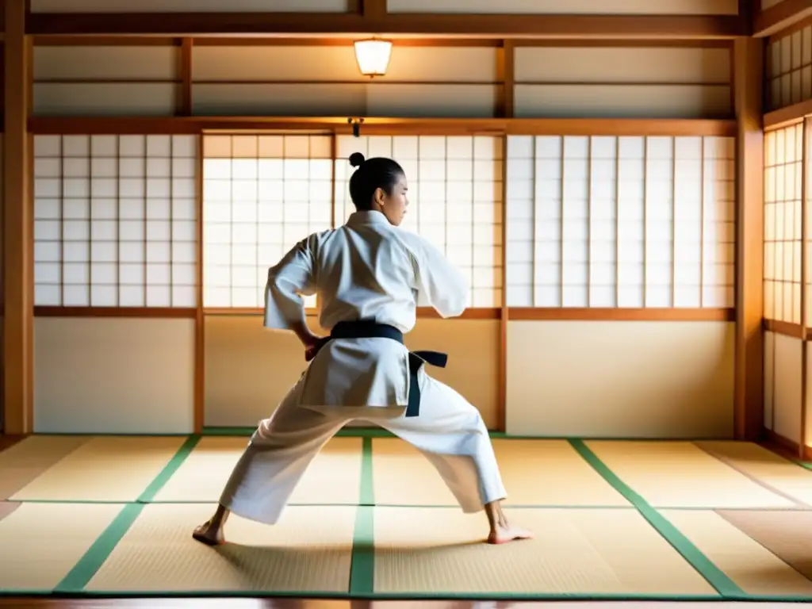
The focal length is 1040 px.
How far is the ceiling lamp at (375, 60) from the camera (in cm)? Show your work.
Edges: (354, 49), (391, 49)
Actual size ≈ 20.6 cm
Size in the image = 391 - 354 = 37 px
Depth = focal length * actual size / size in the image = 1040 * 20.6 / 37 = 579.0 cm
